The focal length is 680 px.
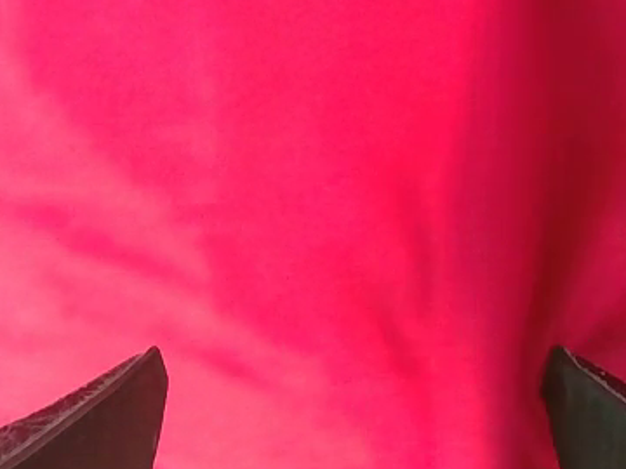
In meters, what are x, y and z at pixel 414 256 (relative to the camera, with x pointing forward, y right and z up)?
(0.151, 0.023, -0.005)

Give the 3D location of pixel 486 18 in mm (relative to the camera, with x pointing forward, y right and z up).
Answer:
(126, 32, 40)

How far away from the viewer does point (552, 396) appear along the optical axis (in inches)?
5.45

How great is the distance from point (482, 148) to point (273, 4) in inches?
2.16

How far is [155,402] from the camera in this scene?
14.4 cm

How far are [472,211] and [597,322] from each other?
0.034m

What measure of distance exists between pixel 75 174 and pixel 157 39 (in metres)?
0.051

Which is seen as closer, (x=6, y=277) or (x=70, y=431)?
(x=70, y=431)

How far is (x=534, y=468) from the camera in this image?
5.82 inches

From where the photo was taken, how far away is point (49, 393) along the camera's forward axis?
0.766 ft

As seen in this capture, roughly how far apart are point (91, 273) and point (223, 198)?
0.059 metres

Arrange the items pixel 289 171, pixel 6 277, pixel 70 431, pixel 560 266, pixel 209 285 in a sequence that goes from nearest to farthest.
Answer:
pixel 70 431 < pixel 560 266 < pixel 289 171 < pixel 209 285 < pixel 6 277

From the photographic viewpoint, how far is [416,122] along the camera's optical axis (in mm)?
142

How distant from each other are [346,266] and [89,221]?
82 mm

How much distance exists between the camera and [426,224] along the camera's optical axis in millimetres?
147

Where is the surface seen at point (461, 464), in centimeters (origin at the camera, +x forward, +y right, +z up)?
(15.5, 3.5, -5.4)

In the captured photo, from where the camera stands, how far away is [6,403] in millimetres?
251

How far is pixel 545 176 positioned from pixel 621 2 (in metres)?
0.033

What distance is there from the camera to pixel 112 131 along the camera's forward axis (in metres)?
0.184

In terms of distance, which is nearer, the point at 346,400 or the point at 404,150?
the point at 404,150

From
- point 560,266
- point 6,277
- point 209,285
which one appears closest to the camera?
point 560,266

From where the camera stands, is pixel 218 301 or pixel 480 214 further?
pixel 218 301

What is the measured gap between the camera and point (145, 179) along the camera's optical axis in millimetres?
183
